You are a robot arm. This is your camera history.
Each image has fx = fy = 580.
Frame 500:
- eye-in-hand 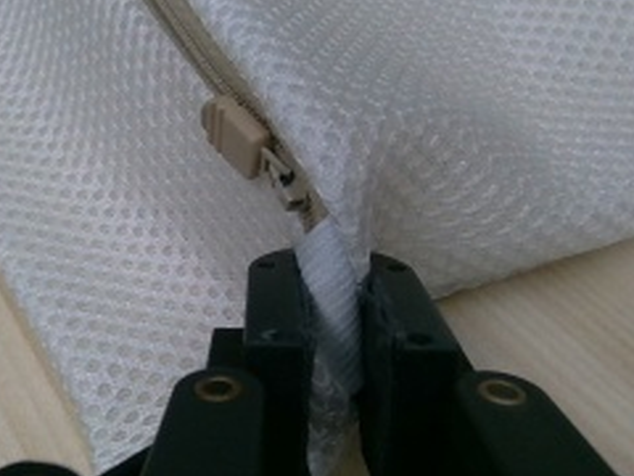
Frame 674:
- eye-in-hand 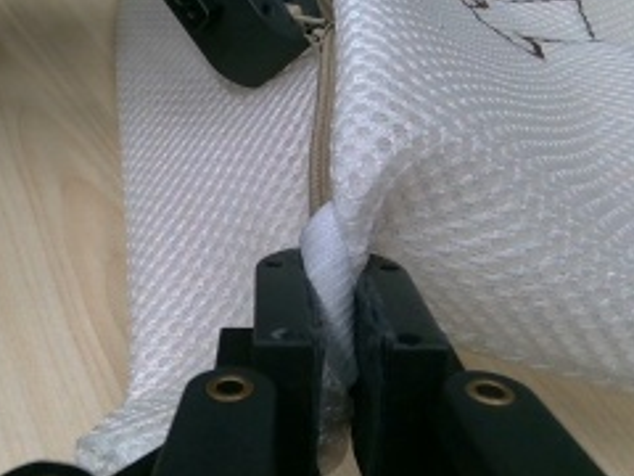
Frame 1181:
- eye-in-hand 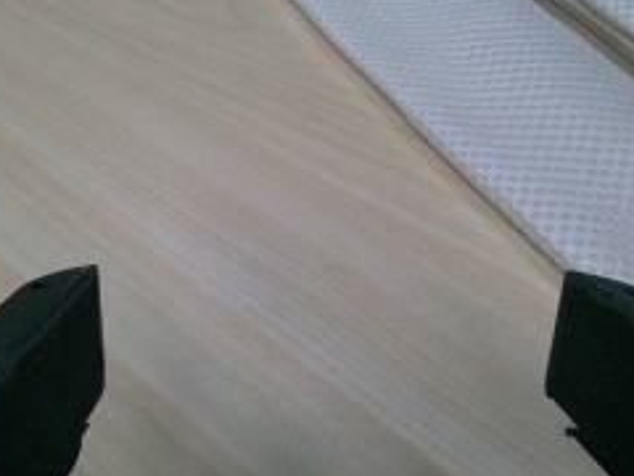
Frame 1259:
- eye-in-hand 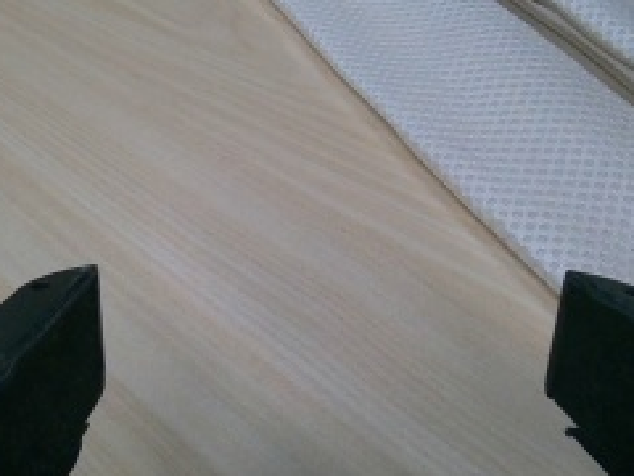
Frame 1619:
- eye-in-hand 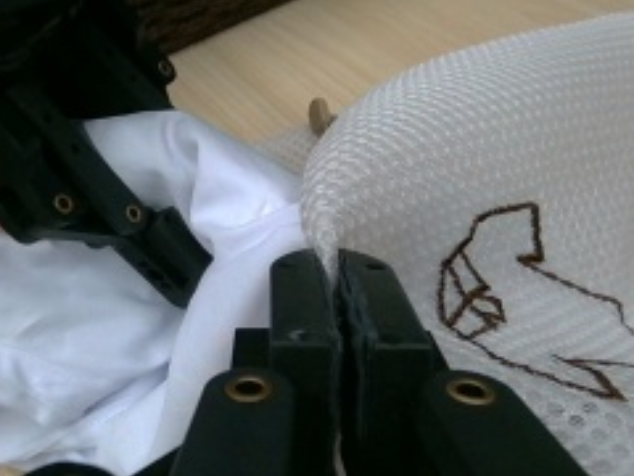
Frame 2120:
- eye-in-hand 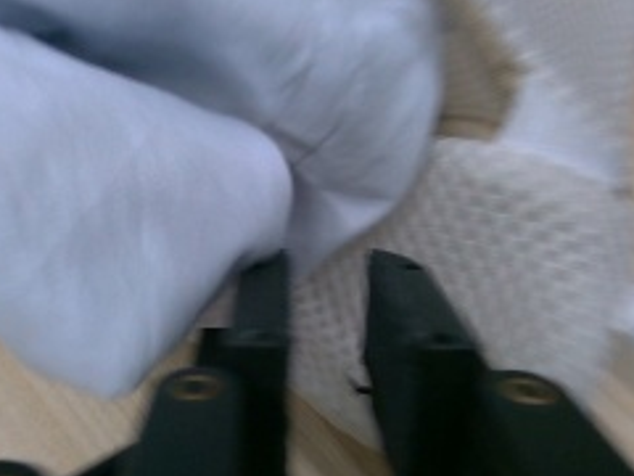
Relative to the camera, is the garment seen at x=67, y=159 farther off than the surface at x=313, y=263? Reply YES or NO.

NO

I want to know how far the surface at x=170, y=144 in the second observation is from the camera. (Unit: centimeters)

18.1 cm or so.

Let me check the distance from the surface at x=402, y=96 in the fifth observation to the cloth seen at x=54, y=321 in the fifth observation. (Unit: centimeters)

Around 12.6 cm, point to point.

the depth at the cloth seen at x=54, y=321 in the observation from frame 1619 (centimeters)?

Roughly 17.5 cm.

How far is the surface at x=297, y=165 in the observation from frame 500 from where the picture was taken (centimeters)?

9.7 cm or so.

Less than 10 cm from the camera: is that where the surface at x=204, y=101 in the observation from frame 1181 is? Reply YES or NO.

NO

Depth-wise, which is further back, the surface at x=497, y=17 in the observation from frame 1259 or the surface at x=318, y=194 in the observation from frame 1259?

The surface at x=497, y=17 in the observation from frame 1259 is the more distant one.

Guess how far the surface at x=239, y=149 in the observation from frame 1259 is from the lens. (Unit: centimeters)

The camera is 19.1 cm from the surface at x=239, y=149 in the observation from frame 1259.

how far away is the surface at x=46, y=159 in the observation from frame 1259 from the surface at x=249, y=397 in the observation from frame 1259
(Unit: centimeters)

I get 10.9 cm.

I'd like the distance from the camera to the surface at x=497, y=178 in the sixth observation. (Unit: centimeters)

12.6 cm or so.

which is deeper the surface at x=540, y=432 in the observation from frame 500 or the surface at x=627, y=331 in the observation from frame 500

That's the surface at x=627, y=331 in the observation from frame 500.

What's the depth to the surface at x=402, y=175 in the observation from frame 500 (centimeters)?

Close to 9.6 cm.

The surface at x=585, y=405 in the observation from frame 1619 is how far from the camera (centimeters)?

19.0 cm.

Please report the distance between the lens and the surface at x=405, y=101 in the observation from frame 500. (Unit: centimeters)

It's roughly 10.0 cm from the lens.

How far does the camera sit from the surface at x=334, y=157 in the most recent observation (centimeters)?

It's roughly 12.1 cm from the lens.

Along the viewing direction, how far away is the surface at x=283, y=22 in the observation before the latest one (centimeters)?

36.8 cm or so.

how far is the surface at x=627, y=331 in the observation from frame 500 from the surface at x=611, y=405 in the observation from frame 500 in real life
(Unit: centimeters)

My estimate is 1.6 cm.

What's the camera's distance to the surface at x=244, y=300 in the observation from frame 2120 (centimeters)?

The surface at x=244, y=300 in the observation from frame 2120 sits about 8.4 cm away.

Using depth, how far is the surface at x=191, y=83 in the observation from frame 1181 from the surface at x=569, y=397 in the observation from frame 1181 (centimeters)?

Just about 15.8 cm.

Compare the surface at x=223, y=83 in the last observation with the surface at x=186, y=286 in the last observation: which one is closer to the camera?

The surface at x=186, y=286 in the last observation is the nearer one.

